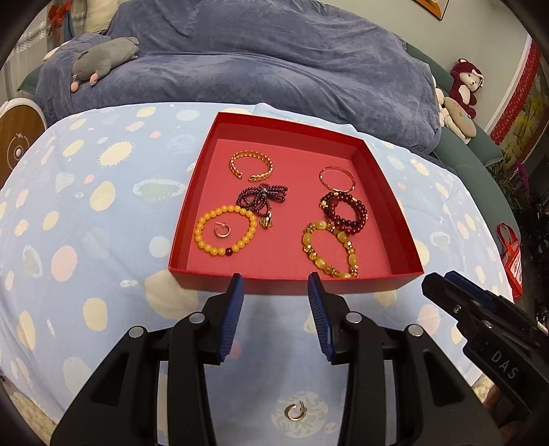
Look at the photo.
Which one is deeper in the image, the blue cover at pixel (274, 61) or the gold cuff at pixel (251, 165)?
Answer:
the blue cover
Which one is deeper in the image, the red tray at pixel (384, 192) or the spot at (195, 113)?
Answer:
the spot at (195, 113)
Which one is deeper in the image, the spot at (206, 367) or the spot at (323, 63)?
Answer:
the spot at (323, 63)
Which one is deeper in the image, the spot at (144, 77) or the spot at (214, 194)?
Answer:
the spot at (144, 77)
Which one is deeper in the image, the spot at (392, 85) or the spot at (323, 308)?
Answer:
the spot at (392, 85)
